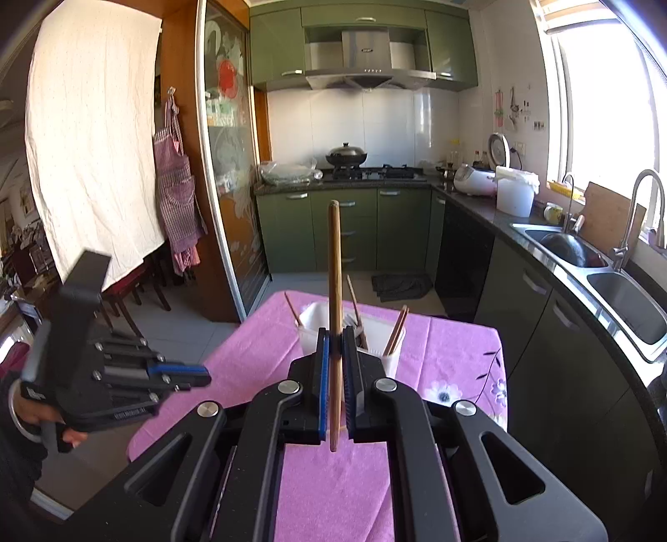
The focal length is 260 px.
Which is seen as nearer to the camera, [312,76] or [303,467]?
[303,467]

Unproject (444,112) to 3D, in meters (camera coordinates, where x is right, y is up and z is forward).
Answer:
(1.018, 1.466, 1.813)

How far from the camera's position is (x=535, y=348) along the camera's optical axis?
61.3 cm

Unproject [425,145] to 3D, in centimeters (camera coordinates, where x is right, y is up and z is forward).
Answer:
(84.4, 115.9, 198.5)

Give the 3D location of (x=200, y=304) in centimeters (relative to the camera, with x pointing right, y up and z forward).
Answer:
(-106.3, -23.7, 189.7)

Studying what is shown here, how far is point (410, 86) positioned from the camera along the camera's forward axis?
1635 millimetres

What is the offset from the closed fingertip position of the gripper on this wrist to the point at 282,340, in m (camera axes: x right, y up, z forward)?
(-0.106, -0.106, 0.409)

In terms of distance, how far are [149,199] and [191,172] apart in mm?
274

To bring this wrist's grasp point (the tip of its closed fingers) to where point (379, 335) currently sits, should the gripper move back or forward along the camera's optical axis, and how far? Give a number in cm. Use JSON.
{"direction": "forward", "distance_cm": 21.6}

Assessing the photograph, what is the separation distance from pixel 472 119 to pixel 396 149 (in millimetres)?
755

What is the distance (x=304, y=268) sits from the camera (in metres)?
2.07

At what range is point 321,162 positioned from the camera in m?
2.11

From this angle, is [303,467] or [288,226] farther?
[288,226]

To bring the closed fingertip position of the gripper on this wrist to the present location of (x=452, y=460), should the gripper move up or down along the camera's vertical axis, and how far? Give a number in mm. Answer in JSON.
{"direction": "down", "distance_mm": 20}

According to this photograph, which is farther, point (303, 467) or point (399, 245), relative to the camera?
point (399, 245)

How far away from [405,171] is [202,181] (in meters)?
1.48

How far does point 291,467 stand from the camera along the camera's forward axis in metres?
0.29

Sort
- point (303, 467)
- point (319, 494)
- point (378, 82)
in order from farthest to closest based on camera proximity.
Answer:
1. point (378, 82)
2. point (303, 467)
3. point (319, 494)

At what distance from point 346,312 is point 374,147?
2061 mm

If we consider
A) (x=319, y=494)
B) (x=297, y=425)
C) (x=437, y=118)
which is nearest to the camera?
(x=297, y=425)

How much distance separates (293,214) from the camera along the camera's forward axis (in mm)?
1825

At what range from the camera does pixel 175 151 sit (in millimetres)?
1054

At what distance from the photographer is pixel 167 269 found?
2.21 metres

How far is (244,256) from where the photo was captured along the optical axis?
1653mm

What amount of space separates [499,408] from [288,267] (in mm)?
1880

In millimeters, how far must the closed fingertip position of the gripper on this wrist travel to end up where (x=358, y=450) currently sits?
296

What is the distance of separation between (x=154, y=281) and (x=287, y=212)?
4.011 ft
